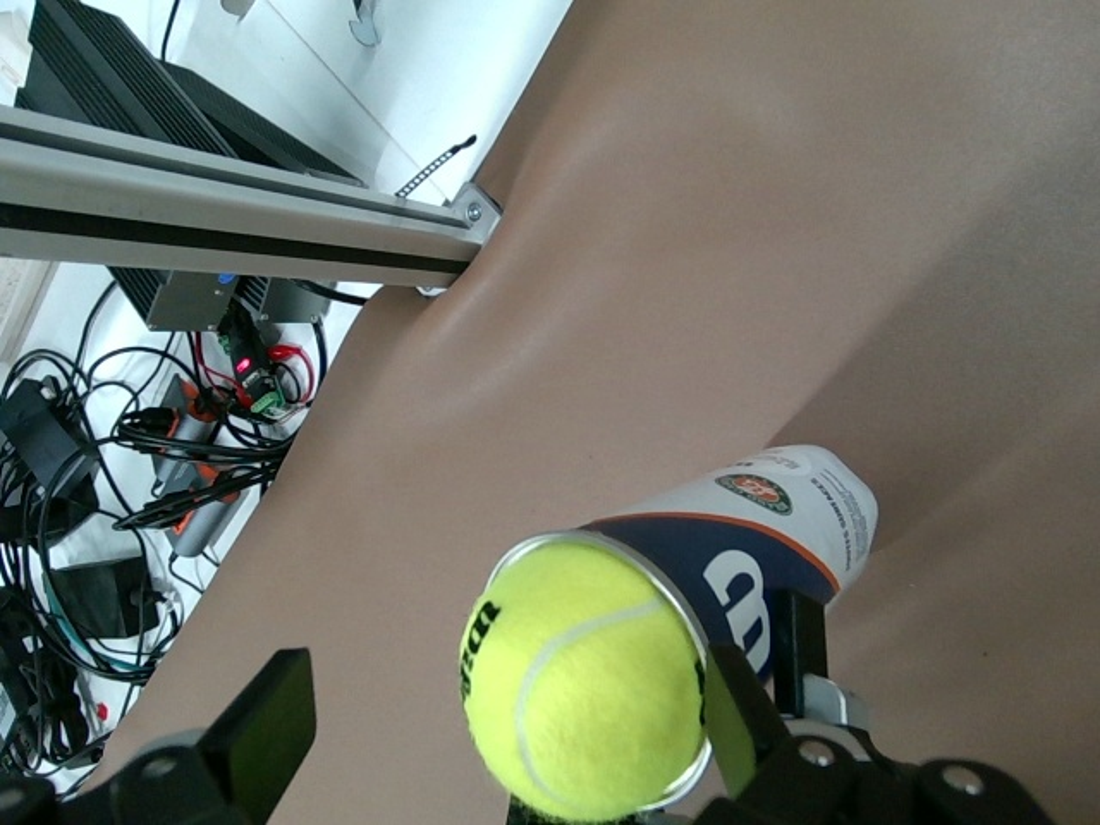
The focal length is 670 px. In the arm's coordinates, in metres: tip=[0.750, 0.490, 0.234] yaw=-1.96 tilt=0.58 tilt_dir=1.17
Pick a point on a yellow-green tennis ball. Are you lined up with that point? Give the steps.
Yellow-green tennis ball: pixel (581, 674)
Going straight down, the gripper lands at: (510, 657)
Gap right in the picture ≈ 0.019 m
Gap up in the picture ≈ 0.000 m
Picture right, in the arm's axes = (cos(yaw), sin(yaw)) = (cos(-1.96), sin(-1.96)) = (-0.379, -0.925)
Picture up, in the arm's axes = (-sin(yaw), cos(yaw)) = (0.925, -0.379)
Move = gap right × picture right + gap up × picture up = 0.019 × (-0.379, -0.925) + 0.000 × (0.925, -0.379) = (-0.007, -0.018) m
Target = tip + move = (0.750, 0.490) + (-0.007, -0.018) = (0.743, 0.472) m
Length of the move = √((-0.007)² + (-0.018)²) = 0.019 m
Lined up (within 0.02 m)? 0.019 < 0.02, so yes
